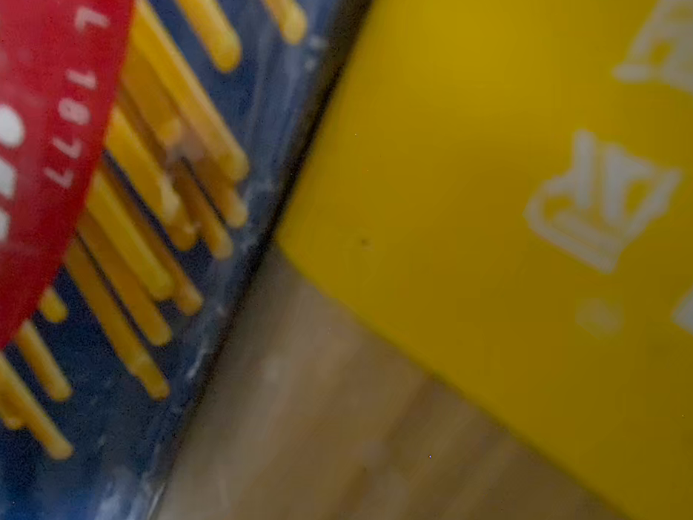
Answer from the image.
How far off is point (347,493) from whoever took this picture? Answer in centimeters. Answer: 6 centimeters.
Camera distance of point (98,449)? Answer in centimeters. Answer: It's about 7 centimeters away.
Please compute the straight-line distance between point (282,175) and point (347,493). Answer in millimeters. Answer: 38 millimeters
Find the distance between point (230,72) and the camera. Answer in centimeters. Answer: The depth is 5 centimeters.
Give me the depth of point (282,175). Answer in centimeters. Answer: Somewhere near 6 centimeters.
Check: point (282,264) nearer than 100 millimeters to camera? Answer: Yes.
